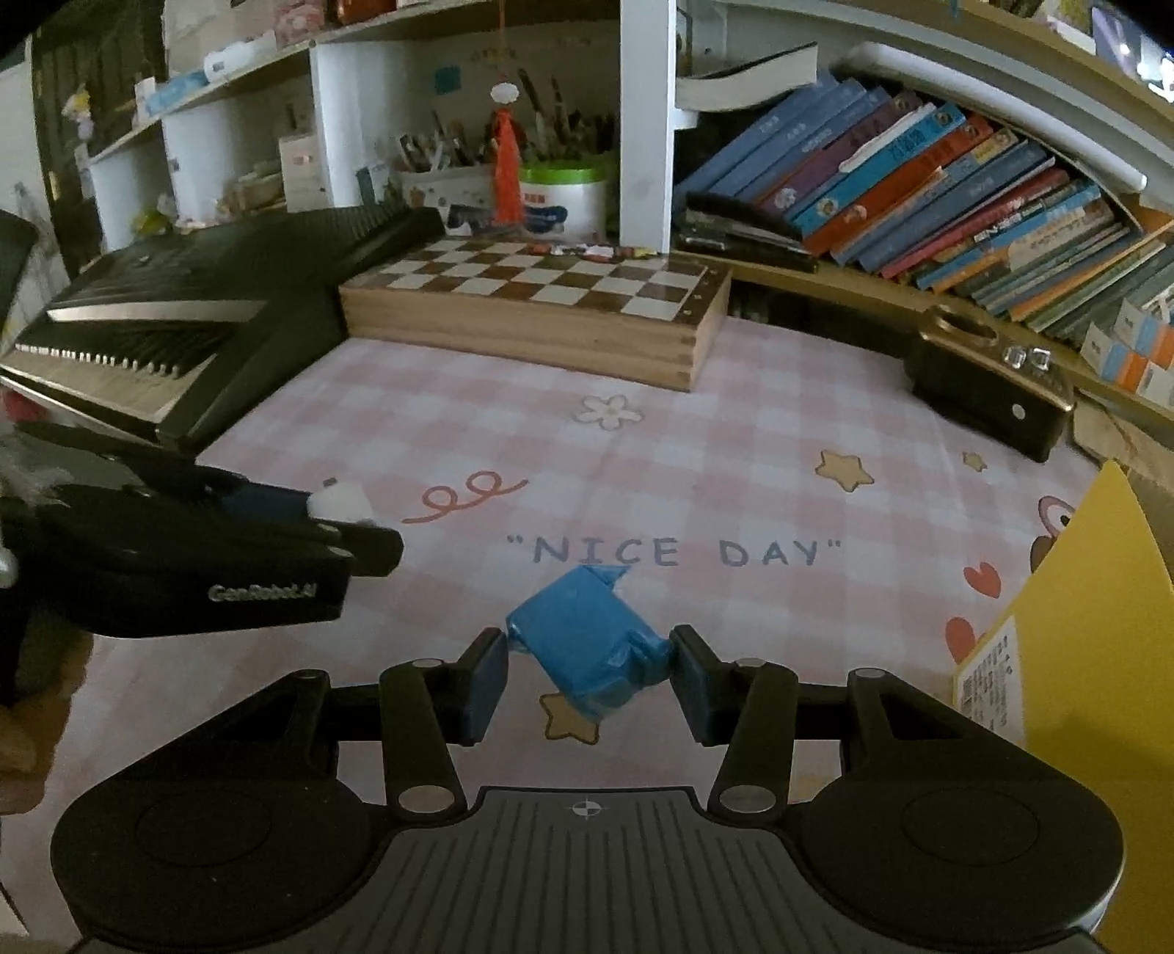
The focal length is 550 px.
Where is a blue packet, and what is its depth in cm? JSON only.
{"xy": [601, 654], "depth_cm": 12.7}
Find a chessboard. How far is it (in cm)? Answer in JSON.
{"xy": [601, 310], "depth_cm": 32.8}
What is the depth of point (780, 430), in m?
0.315
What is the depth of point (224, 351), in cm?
35.9
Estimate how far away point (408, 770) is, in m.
0.061
